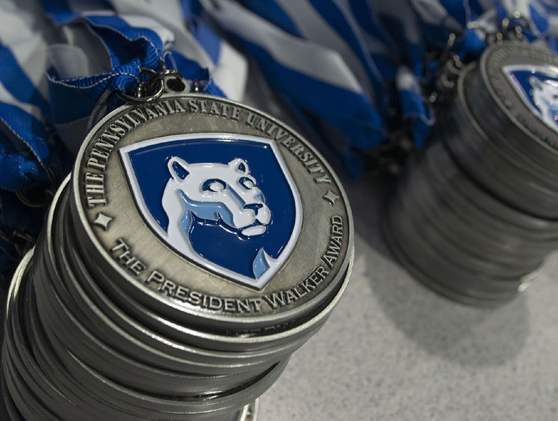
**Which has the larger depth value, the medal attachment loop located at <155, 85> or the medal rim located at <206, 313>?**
The medal attachment loop is further away.

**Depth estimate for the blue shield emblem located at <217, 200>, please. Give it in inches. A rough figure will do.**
About 8 inches.

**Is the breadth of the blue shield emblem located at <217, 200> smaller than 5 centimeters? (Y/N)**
Y

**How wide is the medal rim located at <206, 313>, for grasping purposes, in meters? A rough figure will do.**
Around 0.06 meters, I'd say.

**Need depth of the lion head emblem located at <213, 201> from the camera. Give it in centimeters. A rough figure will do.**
I'd say 19 centimeters.

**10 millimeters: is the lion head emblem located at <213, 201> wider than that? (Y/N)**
Y

